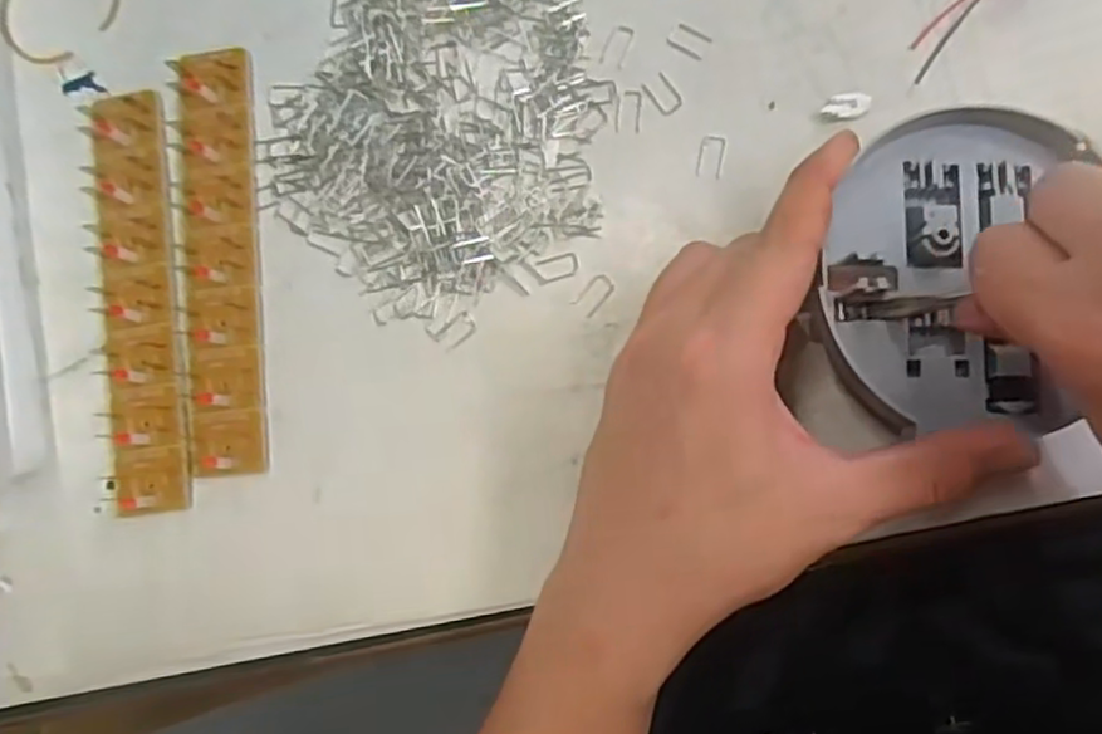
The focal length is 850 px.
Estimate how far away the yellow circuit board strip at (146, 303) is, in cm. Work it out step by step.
Endpoints: (124, 95), (154, 512)
Physical size ≈ 16.3 cm
Size in pixels = sqrt((154 - 124)^2 + (512 - 95)^2) = 418 px
Distance from the camera = focal length * physical size / size in pixels = 850 * 16.3 / 418 = 33.1 cm
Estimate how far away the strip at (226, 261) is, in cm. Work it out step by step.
Endpoints: (210, 50), (229, 474)
Physical size ≈ 16.4 cm
Size in pixels = sqrt((229 - 210)^2 + (474 - 50)^2) = 424 px
Distance from the camera = focal length * physical size / size in pixels = 850 * 16.4 / 424 = 32.9 cm
